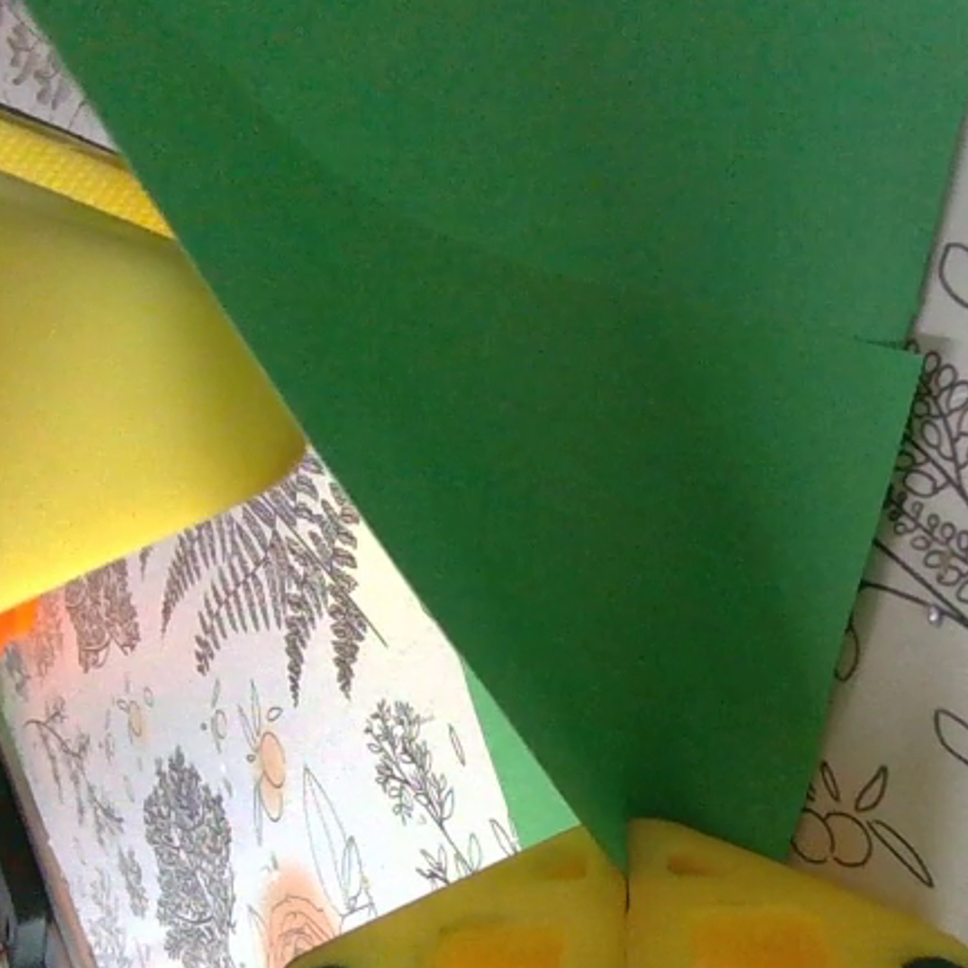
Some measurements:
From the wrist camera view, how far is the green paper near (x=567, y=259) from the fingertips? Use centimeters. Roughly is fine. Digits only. 6
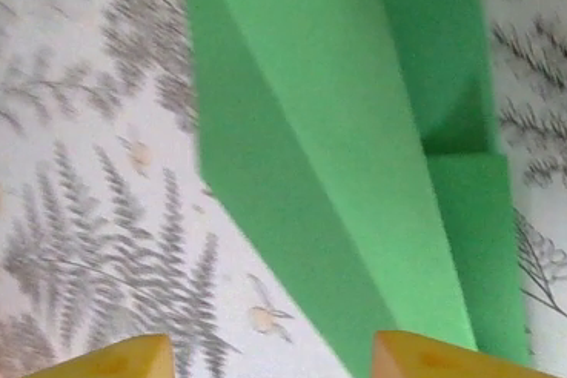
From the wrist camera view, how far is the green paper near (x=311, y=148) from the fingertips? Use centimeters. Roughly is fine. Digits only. 7
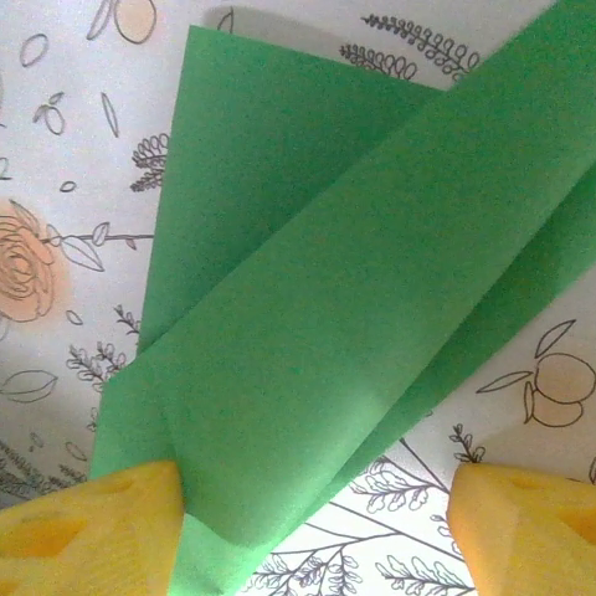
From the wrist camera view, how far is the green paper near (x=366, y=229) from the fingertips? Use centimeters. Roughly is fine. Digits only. 5
